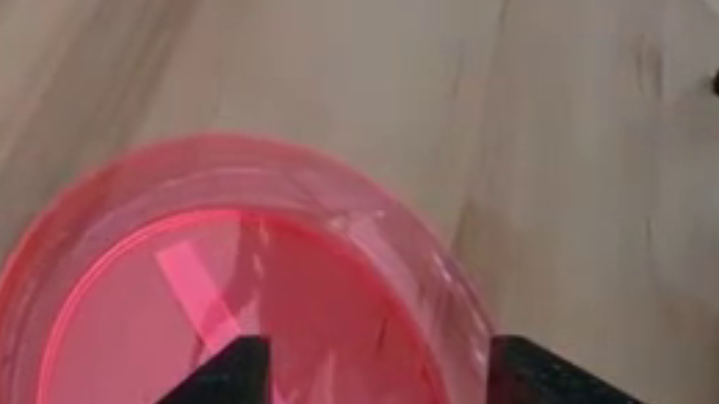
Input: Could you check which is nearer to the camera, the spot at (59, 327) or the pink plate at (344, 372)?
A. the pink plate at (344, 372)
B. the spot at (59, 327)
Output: B. the spot at (59, 327)
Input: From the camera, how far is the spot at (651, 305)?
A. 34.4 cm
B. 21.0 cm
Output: A. 34.4 cm
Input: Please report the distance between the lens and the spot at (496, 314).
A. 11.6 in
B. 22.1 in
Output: A. 11.6 in
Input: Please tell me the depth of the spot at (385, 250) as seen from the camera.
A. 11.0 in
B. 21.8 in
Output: A. 11.0 in
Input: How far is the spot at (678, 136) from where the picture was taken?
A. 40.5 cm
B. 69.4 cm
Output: A. 40.5 cm
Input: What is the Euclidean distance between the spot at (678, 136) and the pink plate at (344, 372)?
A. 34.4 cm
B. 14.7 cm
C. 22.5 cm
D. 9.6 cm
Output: C. 22.5 cm
